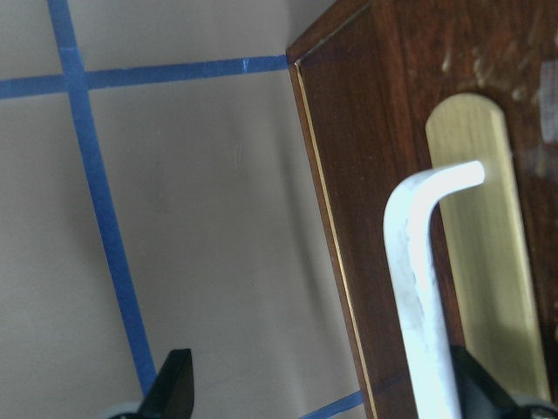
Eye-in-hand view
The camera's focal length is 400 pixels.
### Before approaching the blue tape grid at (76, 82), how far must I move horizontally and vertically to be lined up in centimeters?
12.6cm to the left, then 12.0cm up.

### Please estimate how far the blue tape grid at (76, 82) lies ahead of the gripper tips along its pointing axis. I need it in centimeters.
7.5cm.

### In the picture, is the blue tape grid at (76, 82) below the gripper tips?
No.

